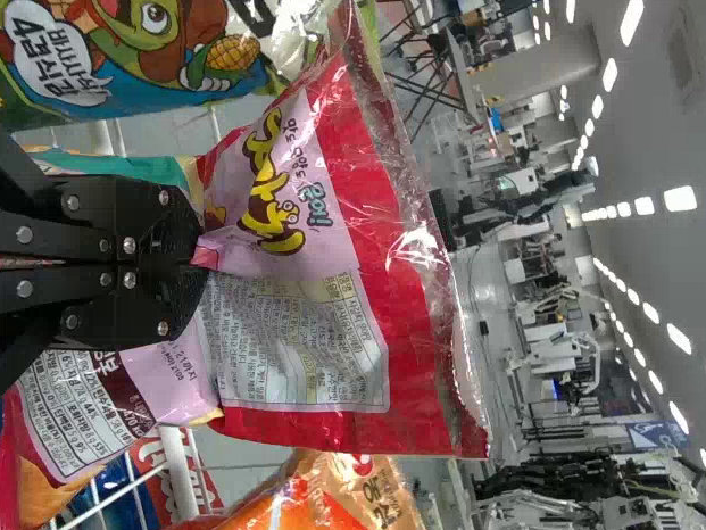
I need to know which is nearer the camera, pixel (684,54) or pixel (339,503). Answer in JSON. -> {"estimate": "pixel (339,503)"}
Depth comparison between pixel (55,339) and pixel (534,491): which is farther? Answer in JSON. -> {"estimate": "pixel (534,491)"}
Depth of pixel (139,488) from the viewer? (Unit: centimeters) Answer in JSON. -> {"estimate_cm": 28.2}
